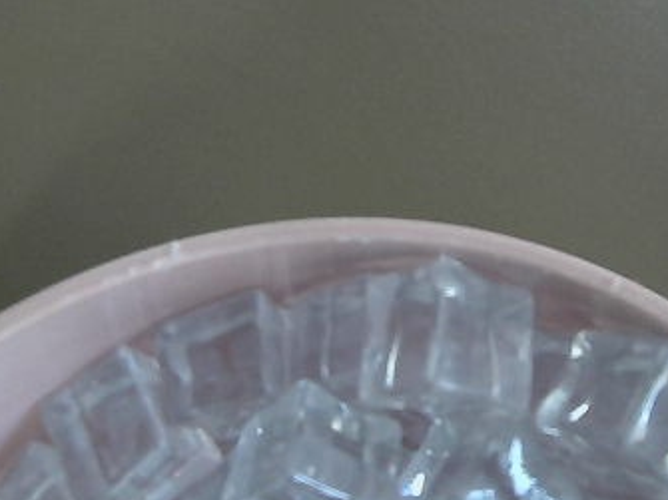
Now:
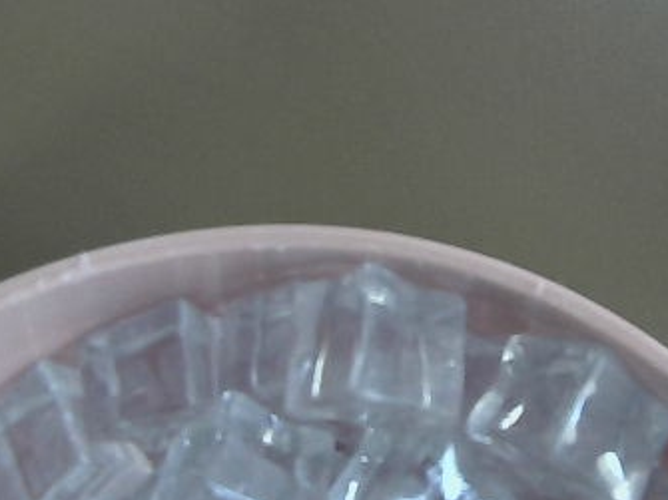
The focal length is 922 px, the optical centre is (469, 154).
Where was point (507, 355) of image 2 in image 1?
[575, 350]
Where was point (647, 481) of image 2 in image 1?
out of view
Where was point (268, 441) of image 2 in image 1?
[338, 430]
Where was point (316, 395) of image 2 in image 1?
[389, 386]
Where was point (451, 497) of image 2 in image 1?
[521, 489]
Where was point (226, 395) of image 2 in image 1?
[301, 384]
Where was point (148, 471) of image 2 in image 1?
[218, 458]
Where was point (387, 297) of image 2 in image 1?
[458, 291]
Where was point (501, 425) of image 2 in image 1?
[569, 418]
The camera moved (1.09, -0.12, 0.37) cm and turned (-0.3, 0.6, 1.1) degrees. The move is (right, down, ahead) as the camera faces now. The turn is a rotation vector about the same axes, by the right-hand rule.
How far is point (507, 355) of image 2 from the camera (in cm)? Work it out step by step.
In image 1: (575, 350)
Lens distortion: small
With the camera's turn undone = (575, 350) rotated by (0.3, -0.6, -1.1) degrees = (569, 343)
Parallax in x = 569 - 507 = 62 px
Pixels from centre = 569 - 469 = 100 px
Depth = (focal length × move right - pixels from centre × move ahead) / parallax = (922 × 1.09 - 100 × 0.37) / 62 = (1004.98 - 37) / 62 = 967.98 / 62 = 15.6 cm
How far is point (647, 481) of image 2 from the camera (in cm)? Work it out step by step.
In image 1: out of view, so can't triangulate
Estimated depth ≈ 15.5 cm
